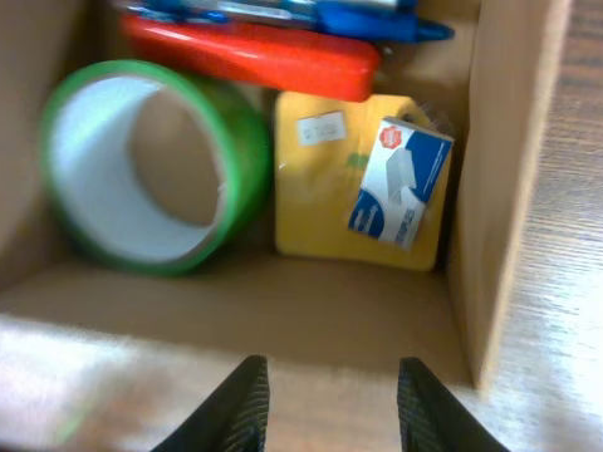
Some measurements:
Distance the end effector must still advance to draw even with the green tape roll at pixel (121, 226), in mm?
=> Still 107 millimetres.
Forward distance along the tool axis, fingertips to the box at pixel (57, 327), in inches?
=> Estimated 1.7 inches.
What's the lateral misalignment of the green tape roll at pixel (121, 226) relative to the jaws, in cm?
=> 10.4 centimetres to the left or so.
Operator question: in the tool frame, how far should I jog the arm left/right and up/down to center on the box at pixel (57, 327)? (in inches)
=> Move 3.9 inches to the left and 0.8 inches down.
